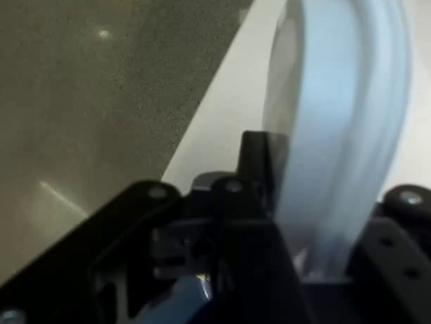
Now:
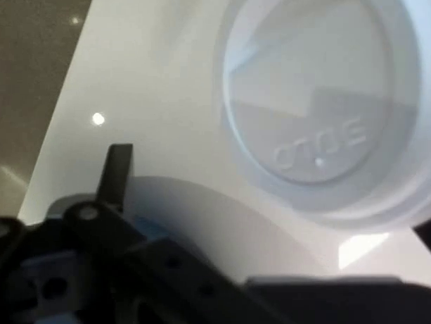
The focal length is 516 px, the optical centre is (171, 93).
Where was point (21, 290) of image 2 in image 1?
on the gripper
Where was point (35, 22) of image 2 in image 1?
[79, 41]
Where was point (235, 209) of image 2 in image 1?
hidden
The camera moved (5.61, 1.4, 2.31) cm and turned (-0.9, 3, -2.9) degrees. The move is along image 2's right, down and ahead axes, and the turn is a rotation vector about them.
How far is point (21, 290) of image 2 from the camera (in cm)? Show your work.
Same point in image 1: it moves with the camera, so can't triangulate
Estimated depth ≈ 11.1 cm
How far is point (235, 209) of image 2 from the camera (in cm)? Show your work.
Same point in image 1: hidden, so can't triangulate
Estimated depth ≈ 24.0 cm
